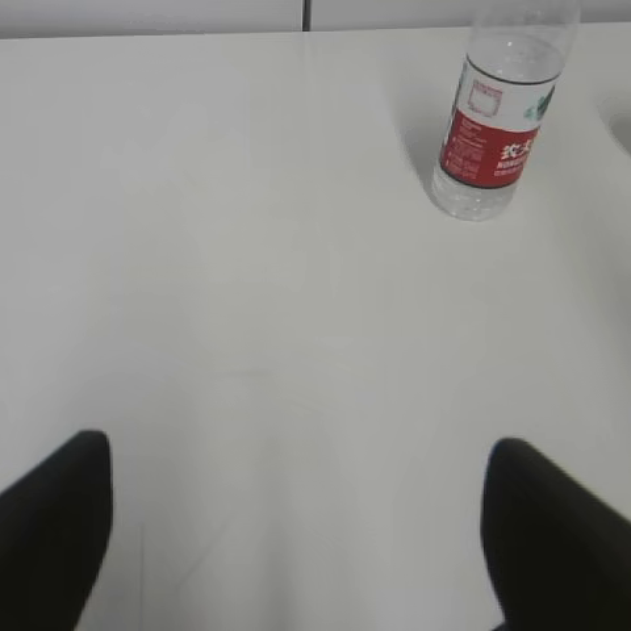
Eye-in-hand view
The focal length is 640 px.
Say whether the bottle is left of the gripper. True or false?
False.
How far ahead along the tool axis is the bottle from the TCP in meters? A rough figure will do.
0.33
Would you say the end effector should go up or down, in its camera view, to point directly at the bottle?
up
